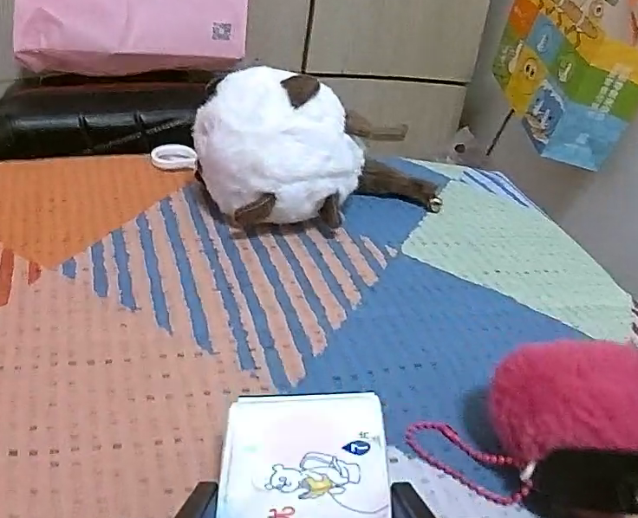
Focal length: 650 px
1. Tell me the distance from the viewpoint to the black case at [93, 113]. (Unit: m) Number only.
0.790
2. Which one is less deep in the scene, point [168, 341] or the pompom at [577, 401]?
pompom at [577, 401]
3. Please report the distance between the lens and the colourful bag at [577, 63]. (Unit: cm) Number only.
77.3
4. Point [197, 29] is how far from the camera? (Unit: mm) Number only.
829
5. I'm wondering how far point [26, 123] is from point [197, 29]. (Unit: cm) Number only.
25.6
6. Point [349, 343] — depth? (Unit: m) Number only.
0.251
